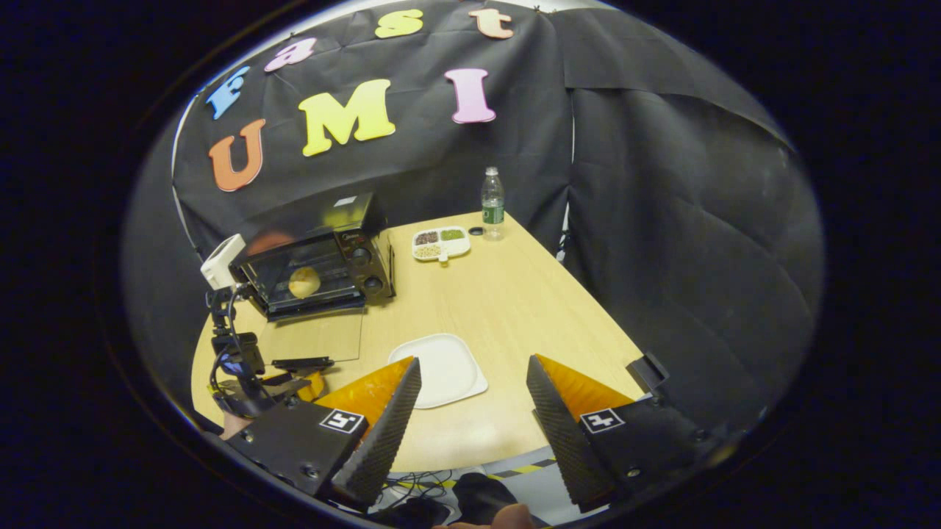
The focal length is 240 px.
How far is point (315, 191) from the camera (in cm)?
70.1
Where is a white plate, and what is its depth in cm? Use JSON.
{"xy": [452, 375], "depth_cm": 33.7}
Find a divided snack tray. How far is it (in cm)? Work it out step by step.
Location: (439, 245)
Opposite edges: (412, 249), (469, 240)
Size in pixels = sqrt((469 - 412)^2 + (249 - 240)^2) = 58 px
Real size ≈ 15.8 cm
Depth = focal length * real size / size in pixels = 240 * 15.8 / 58 = 65.4 cm
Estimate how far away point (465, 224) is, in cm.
74.1
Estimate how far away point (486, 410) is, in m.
0.284
